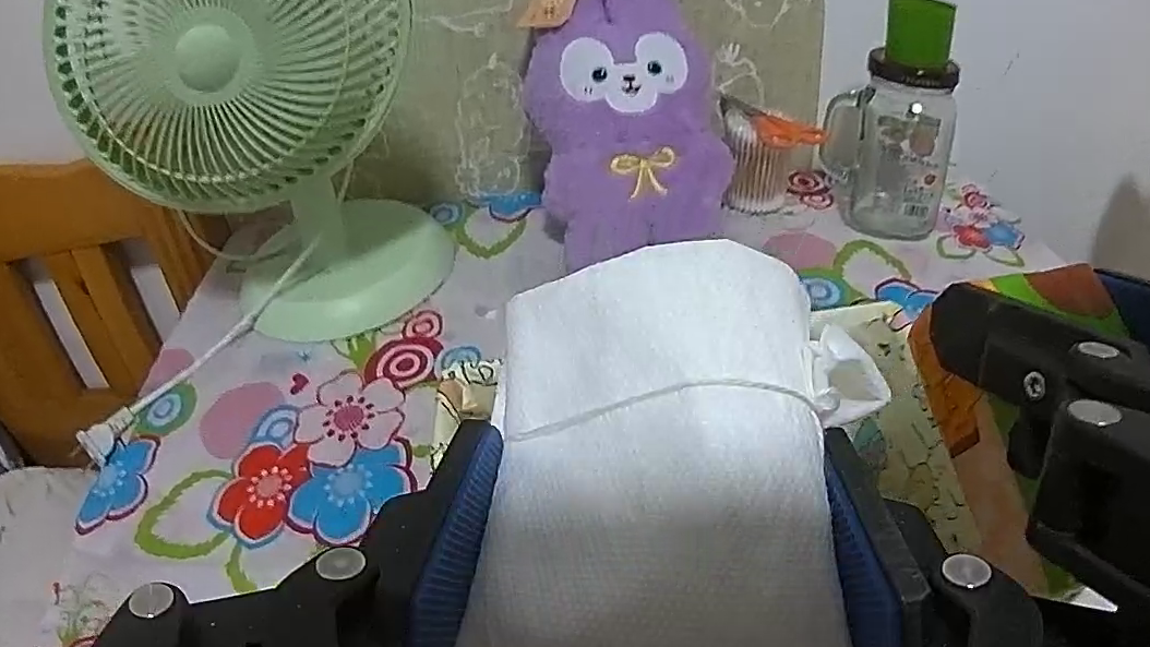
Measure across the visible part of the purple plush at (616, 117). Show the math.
True span ≈ 12.6 cm
Edge pixels: (542, 136), (712, 94)
Apparent span = √((712 - 542)² + (136 - 94)²) = 175 px
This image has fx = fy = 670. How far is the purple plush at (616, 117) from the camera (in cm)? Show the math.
Depth = focal length · true span / apparent span = 670 · 12.6 / 175 = 48.2 cm
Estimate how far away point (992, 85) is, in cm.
60.8
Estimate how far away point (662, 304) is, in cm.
11.7
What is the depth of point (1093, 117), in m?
0.65
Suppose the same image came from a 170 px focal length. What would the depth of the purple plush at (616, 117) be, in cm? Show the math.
Depth = focal length · true span / apparent span = 170 · 12.6 / 175 = 12.2 cm
